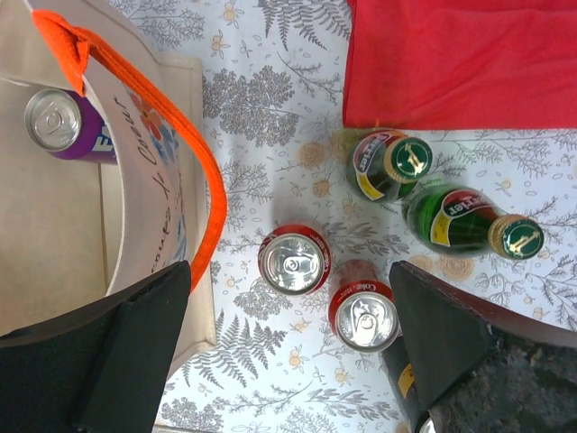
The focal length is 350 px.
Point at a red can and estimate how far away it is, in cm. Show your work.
Location: (293, 253)
Endpoints: (258, 259), (330, 259)
Span in pixels = 330 - 258 = 72 px
Actual span ≈ 6.2 cm
Depth = focal length · actual span / span in pixels = 350 · 6.2 / 72 = 30.1 cm
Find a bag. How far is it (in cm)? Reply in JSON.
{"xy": [149, 211], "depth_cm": 21.3}
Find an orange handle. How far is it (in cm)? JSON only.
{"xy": [73, 44], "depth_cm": 17.4}
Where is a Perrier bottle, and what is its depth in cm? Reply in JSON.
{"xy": [452, 218], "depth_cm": 27.4}
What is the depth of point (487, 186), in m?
0.388
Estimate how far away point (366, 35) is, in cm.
36.7
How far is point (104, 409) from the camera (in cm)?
8.2
